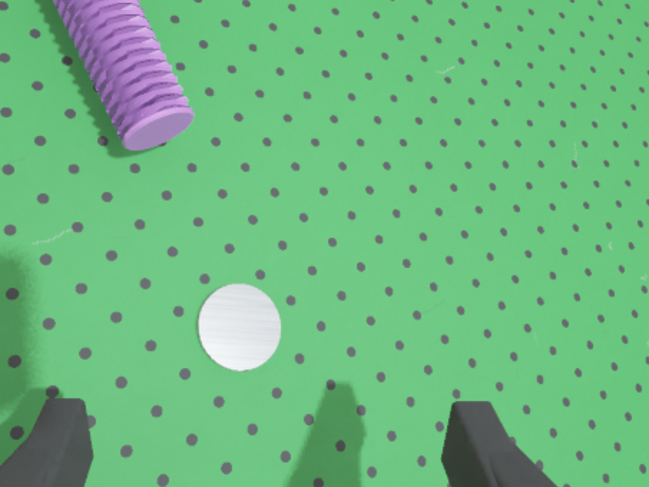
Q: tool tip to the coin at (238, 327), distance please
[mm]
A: 38 mm
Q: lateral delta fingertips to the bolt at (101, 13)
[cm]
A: Left by 3.9 cm
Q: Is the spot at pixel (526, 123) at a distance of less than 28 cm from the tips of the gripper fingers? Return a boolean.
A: True
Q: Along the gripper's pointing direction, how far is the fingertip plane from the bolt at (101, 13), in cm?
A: 5.9 cm
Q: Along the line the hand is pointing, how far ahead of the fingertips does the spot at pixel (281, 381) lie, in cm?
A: 3.3 cm
